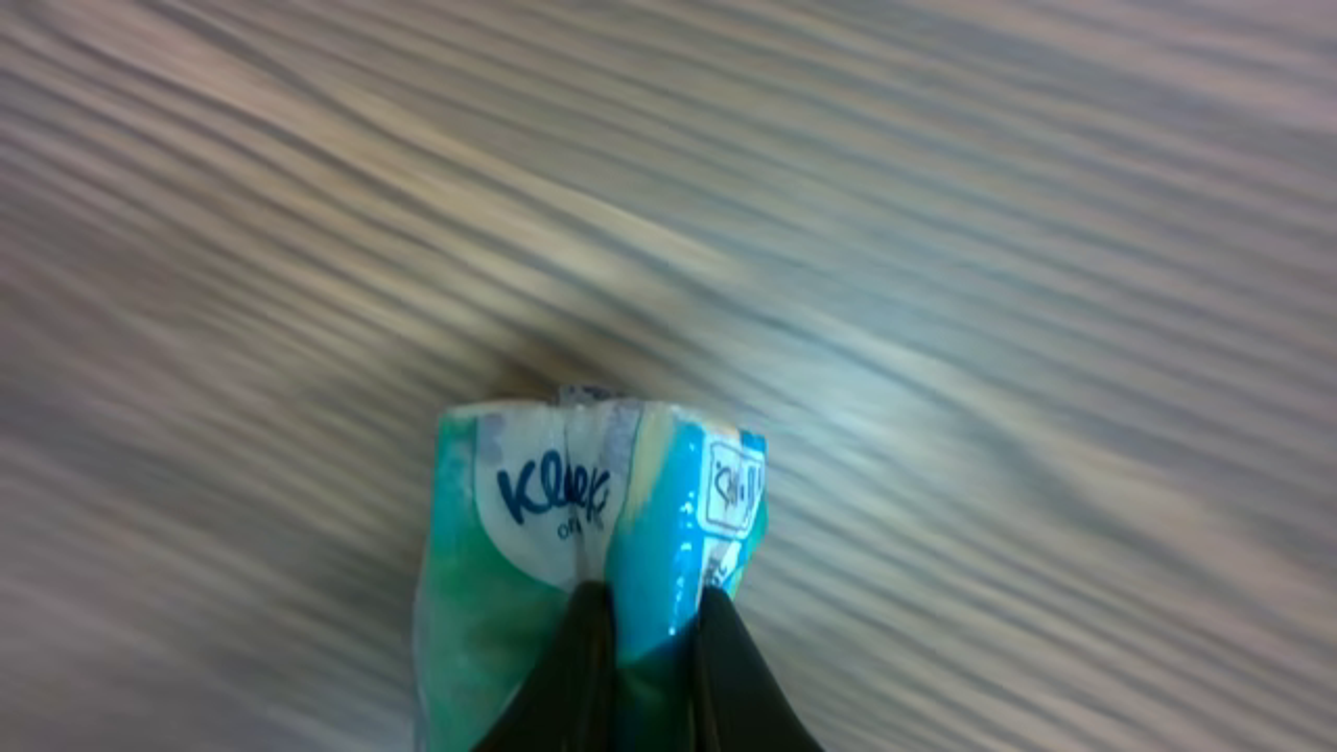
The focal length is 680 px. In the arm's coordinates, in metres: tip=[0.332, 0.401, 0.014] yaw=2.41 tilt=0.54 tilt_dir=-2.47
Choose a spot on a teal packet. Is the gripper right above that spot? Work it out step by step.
Teal packet: pixel (600, 487)
Going straight down, the gripper lands at: (661, 621)
Error right in the image: about -0.009 m
Error up in the image: about 0.019 m
Image right, in the arm's axes = (cos(yaw), sin(yaw)) = (cos(2.41), sin(2.41)) = (-0.744, 0.668)
Image up, in the arm's axes = (-sin(yaw), cos(yaw)) = (-0.668, -0.744)
Move = error right * image right + error up * image up = -0.009 * (-0.744, 0.668) + 0.019 * (-0.668, -0.744) = (-0.006, -0.020) m
Target = tip + move = (0.332, 0.401) + (-0.006, -0.020) = (0.326, 0.381) m
Length of the move = sqrt((-0.006)^2 + (-0.020)^2) = 0.021 m
Lined up (within 0.02 m)? 0.021 >= 0.02, so no
